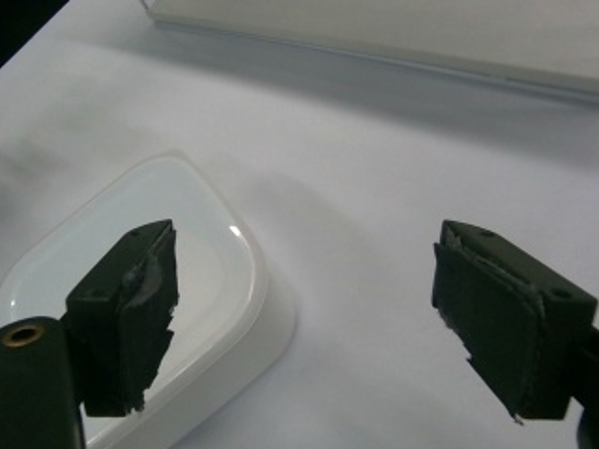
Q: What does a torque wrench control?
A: How tightly a bolt is turned.
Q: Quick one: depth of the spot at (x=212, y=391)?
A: 7.6 in
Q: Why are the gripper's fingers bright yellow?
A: They're black, not yellow.
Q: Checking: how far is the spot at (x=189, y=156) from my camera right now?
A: 11.6 in
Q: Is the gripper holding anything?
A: No, there is nothing held between its fingers.
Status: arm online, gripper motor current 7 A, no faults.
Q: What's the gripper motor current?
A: 7 A
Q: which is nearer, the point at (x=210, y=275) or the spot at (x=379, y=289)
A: The point at (x=210, y=275)
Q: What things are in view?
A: Two black gripper fingers, a white object with rounded corners, and a pale straight-edged object on a white surface.
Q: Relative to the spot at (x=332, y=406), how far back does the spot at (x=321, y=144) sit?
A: 3.0 in
